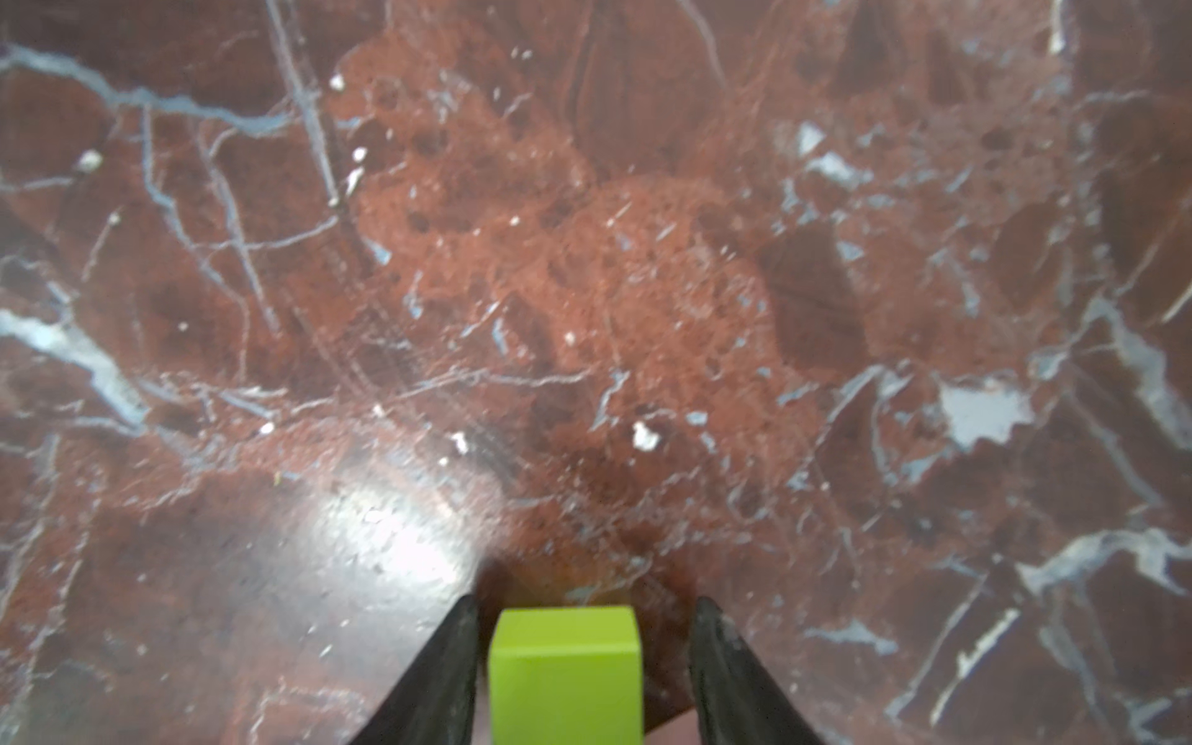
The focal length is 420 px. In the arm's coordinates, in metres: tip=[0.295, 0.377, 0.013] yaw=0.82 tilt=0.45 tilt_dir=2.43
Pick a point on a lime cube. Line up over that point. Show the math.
Lime cube: at (564, 677)
Spot straight below the gripper: (575, 616)
Error right in the image ≈ -0.002 m
Error up in the image ≈ -0.004 m
Image right, in the arm's axes = (cos(yaw), sin(yaw)) = (cos(0.82), sin(0.82)) = (0.682, 0.731)
Image up, in the arm's axes = (-sin(yaw), cos(yaw)) = (-0.731, 0.682)
Move = error right × image right + error up × image up = -0.002 × (0.682, 0.731) + (-0.004) × (-0.731, 0.682) = (0.002, -0.004) m
Goal = tip + move = (0.295, 0.377) + (0.002, -0.004) = (0.297, 0.373) m
Length of the move = √(0.002² + (-0.004)²) = 0.004 m
Already lined up (within 0.02 m)? 0.004 < 0.02, so yes
